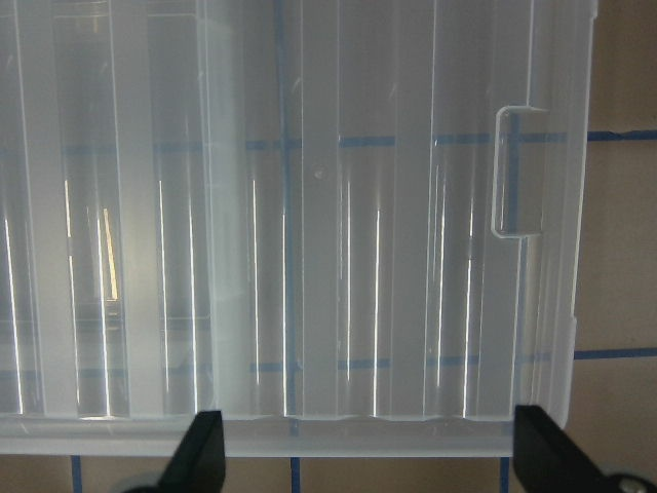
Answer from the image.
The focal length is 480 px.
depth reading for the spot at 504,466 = 549 mm.
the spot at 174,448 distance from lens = 373 mm.
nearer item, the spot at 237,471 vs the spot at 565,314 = The spot at 565,314.
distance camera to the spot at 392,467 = 549 mm.
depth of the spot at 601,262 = 520 mm.
